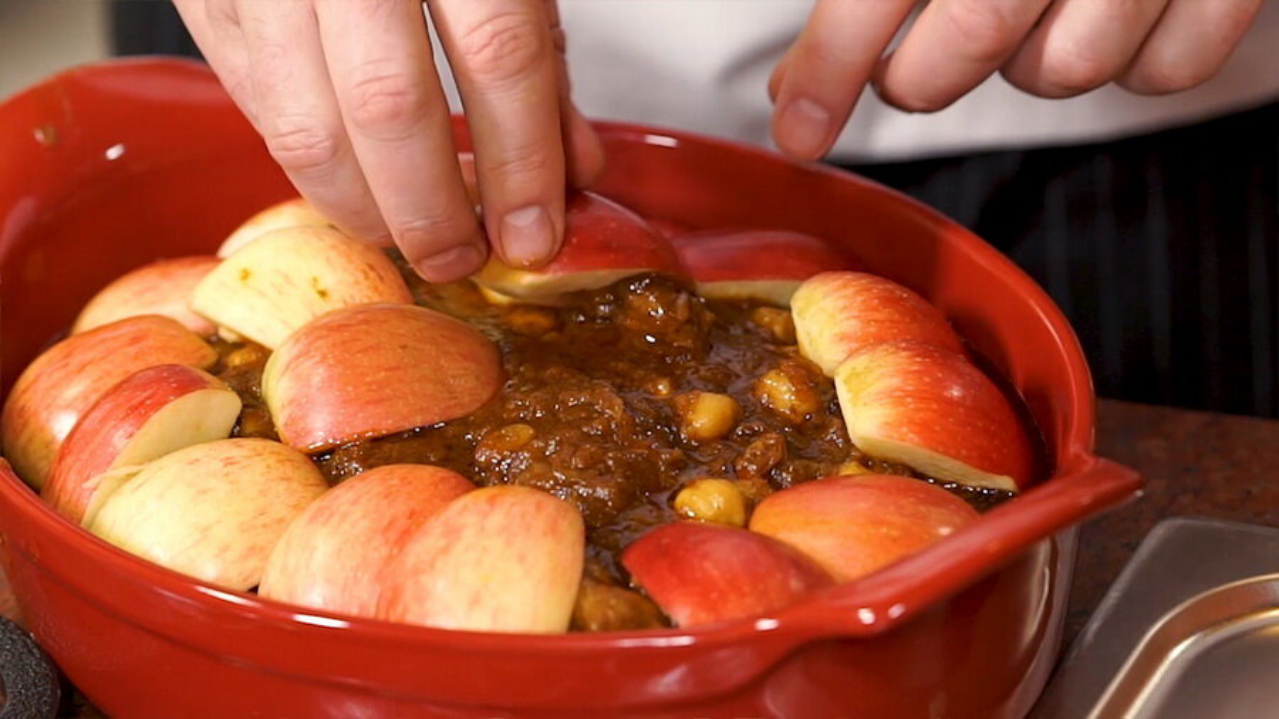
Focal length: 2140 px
Prompt: what depth is the apple slice at (211, 507) at
I need it in centimetres.
Response: 51.6cm

Prompt: Find the distance between the baking dish handle and the camera. I need it in centimetres.
Response: 45.3cm

Prompt: Pixel (340, 4) — depth? I need it in centimetres.
Response: 51.0cm

